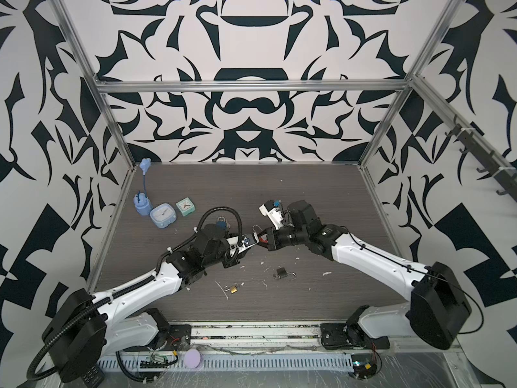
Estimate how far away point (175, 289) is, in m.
0.57
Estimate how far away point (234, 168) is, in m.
1.29
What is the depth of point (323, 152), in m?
1.25
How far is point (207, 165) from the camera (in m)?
1.25
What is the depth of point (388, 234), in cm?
102.8
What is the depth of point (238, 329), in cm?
78.2
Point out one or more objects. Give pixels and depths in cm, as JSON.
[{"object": "blue flower toy", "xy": [143, 206], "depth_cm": 99.9}, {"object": "black padlock", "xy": [281, 272], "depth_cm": 88.5}, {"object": "mint green alarm clock", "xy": [185, 205], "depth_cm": 104.9}, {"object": "purple round lid", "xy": [192, 356], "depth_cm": 64.5}, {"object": "white cable duct", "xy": [111, 363], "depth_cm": 71.2}]
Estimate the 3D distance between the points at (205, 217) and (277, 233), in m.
0.24
